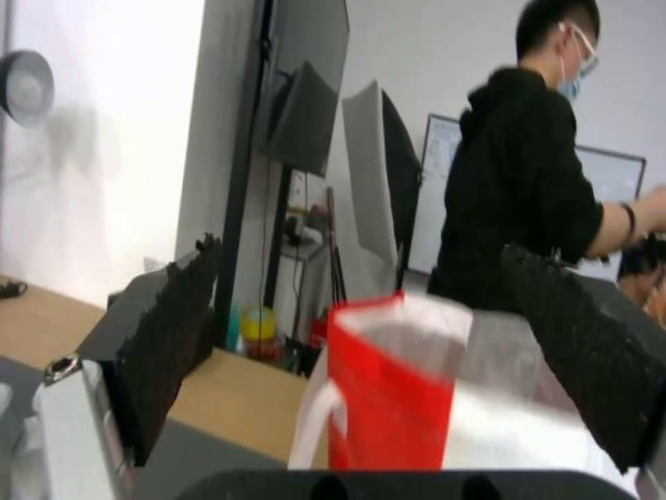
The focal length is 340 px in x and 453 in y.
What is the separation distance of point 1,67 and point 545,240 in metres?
1.257

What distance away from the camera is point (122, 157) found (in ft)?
2.795

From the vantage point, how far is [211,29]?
0.820 meters

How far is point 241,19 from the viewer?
0.926 m

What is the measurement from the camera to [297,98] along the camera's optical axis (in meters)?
1.139

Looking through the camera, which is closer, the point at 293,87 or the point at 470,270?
the point at 470,270

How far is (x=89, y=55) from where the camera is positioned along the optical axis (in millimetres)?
836

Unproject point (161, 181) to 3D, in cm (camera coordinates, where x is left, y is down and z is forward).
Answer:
(43.6, -13.0, 84.4)

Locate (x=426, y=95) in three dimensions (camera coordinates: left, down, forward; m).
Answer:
(-0.727, -0.910, 2.630)

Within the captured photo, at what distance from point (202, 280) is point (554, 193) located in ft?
2.941

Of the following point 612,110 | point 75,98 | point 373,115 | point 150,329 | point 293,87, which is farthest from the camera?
point 612,110

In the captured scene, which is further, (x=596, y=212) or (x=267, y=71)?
(x=267, y=71)

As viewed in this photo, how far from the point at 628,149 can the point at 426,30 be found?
162.3 centimetres

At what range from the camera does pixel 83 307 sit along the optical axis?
0.853 m

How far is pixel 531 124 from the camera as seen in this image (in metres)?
0.868

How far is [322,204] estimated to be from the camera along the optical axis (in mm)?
2672

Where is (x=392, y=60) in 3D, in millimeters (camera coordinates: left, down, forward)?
(-462, -1120, 2642)

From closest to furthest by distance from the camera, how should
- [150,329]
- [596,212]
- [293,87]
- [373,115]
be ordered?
1. [150,329]
2. [596,212]
3. [293,87]
4. [373,115]

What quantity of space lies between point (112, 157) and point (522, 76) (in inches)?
44.05

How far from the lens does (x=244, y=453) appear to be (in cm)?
57.2

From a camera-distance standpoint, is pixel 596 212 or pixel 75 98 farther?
pixel 75 98

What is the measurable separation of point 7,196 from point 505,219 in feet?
4.445

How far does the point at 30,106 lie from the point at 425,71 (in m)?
2.465
